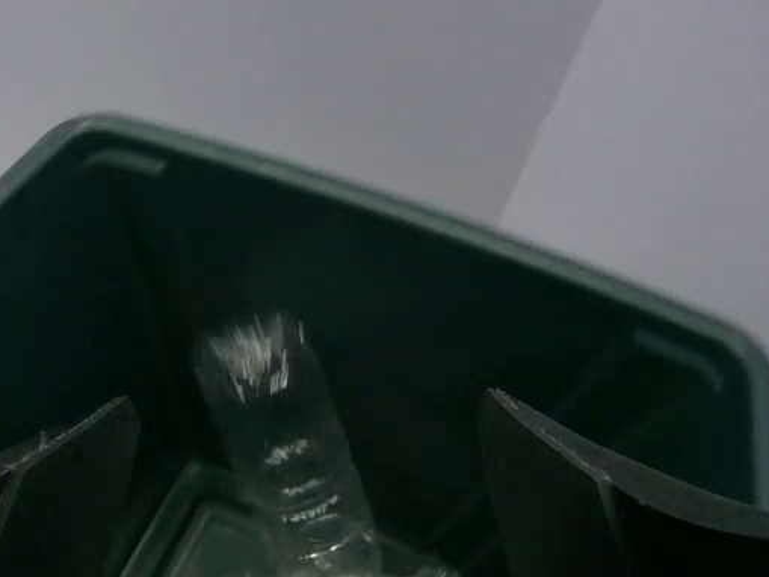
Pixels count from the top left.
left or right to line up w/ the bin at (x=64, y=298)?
left

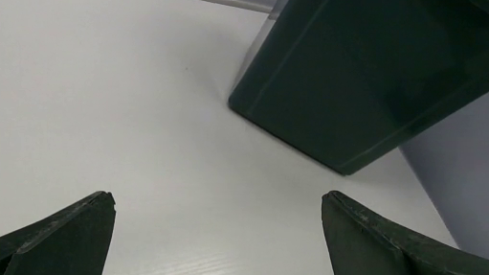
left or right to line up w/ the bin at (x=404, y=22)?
right

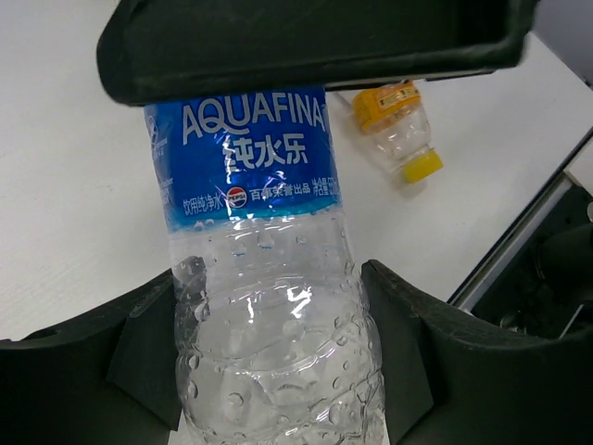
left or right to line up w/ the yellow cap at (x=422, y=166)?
right

